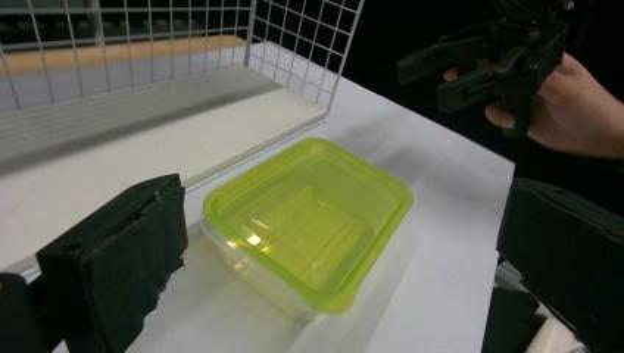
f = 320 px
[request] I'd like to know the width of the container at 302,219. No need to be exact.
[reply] Looks like 11 centimetres.
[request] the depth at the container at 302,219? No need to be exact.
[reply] The container at 302,219 sits about 28 centimetres away.
